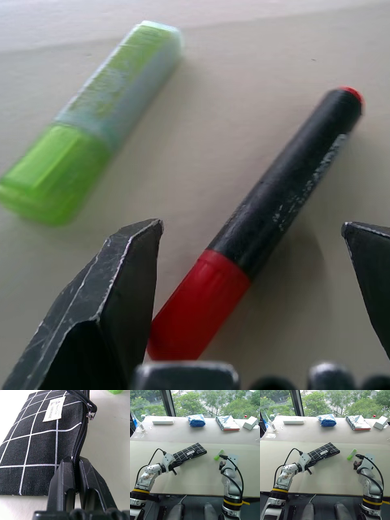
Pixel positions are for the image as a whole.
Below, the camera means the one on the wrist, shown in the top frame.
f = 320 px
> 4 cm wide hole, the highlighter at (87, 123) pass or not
yes
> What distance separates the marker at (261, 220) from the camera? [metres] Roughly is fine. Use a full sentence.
The camera is separated from the marker at (261, 220) by 0.11 m.
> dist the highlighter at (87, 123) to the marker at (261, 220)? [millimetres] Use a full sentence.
In the real scene, the highlighter at (87, 123) and the marker at (261, 220) are separated by 75 mm, point to point.
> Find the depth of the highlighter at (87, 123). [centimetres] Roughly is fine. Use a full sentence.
Seen from the camera, the highlighter at (87, 123) lies at a depth of 12 cm.
